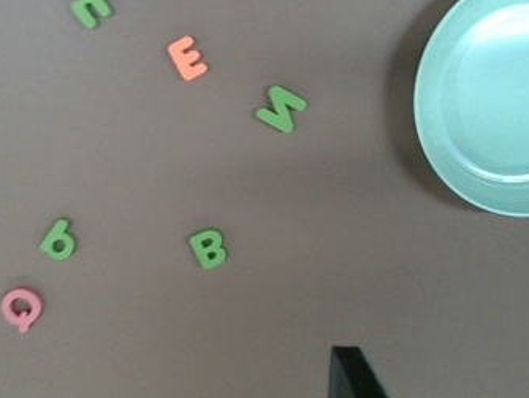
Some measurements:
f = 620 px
The green letter seen at [206, 243], relative to the gripper: left side or right side? Answer in a sentence. Relative to my fingers, the green letter seen at [206, 243] is on my right.
Report the distance the green letter seen at [206, 243] lies ahead of the fingertips along the gripper's heading. (in millimetres) Roughly is fine. Answer in a sentence. Along where the gripper points, the separation between its tips and the green letter seen at [206, 243] is 350 mm.
